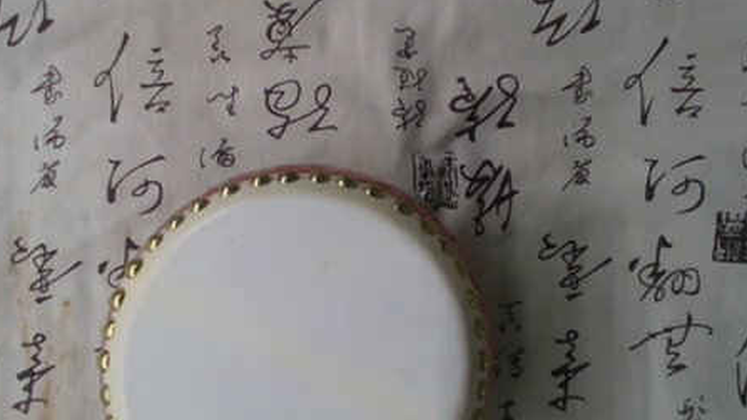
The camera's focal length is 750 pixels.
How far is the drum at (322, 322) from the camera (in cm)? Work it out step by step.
Actual size ≈ 15.8 cm
Edges: (103, 346), (482, 306)
Apparent size = √((482 − 103)² + (346 − 306)²) = 381 px
Distance from the camera = focal length × actual size / apparent size = 750 × 15.8 / 381 = 31.1 cm
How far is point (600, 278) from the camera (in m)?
0.421
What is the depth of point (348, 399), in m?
0.304
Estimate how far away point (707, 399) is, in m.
0.416
